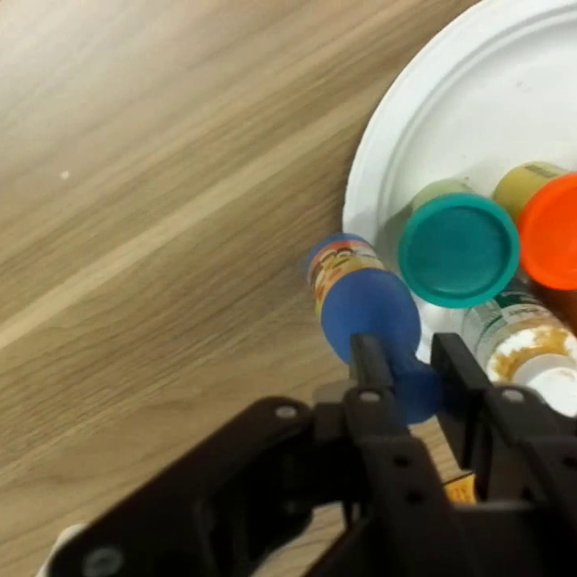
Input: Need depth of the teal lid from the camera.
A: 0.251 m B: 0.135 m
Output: A
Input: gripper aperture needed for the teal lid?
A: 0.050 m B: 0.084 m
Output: A
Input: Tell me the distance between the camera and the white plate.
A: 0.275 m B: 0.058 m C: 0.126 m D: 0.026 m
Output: A
